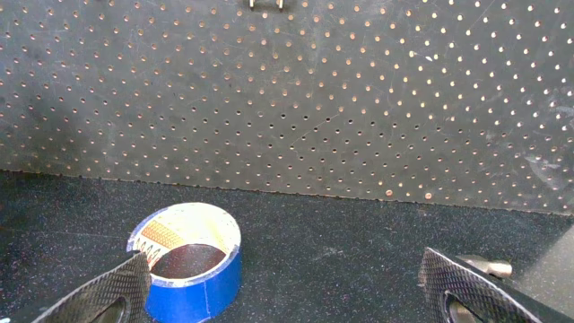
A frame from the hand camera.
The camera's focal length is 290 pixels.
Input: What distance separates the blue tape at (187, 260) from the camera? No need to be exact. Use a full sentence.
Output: From the viewpoint of this photo, the blue tape at (187, 260) is 0.28 meters away.
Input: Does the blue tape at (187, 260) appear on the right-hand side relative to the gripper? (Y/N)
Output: N.
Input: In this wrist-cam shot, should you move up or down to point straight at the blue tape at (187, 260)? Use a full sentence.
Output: In my own camera frame, to point at the blue tape at (187, 260) I have to go down.
